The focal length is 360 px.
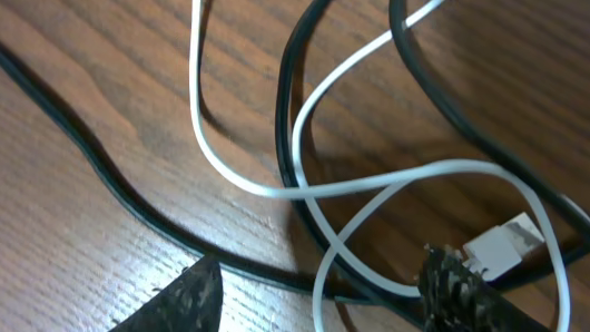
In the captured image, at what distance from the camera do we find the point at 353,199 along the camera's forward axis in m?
0.134

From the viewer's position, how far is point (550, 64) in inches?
5.10

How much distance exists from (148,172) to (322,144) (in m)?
0.068

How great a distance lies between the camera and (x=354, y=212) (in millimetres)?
134

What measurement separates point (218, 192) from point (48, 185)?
0.222ft

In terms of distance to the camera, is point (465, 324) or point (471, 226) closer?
point (465, 324)

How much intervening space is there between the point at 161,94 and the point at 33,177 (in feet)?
0.197

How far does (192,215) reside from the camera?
139 mm

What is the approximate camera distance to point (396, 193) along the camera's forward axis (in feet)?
0.434

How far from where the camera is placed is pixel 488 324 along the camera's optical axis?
0.060 m

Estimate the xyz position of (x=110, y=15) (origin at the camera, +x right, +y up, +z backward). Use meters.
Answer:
(-0.074, 0.061, -0.146)

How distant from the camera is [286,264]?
13.5cm

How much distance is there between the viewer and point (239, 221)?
13.8cm

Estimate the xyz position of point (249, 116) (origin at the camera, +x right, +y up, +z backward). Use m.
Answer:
(-0.017, 0.019, -0.139)

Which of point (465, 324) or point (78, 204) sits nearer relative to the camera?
point (465, 324)

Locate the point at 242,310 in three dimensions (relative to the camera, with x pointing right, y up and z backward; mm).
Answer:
(-19, -53, -136)

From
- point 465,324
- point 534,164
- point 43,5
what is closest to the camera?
point 465,324

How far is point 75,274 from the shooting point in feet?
0.467

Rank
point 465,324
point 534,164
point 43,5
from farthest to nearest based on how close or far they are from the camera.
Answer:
point 43,5 > point 534,164 > point 465,324

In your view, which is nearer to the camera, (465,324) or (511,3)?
(465,324)

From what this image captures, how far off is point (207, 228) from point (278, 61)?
0.069m

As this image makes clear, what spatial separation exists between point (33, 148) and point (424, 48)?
158 millimetres
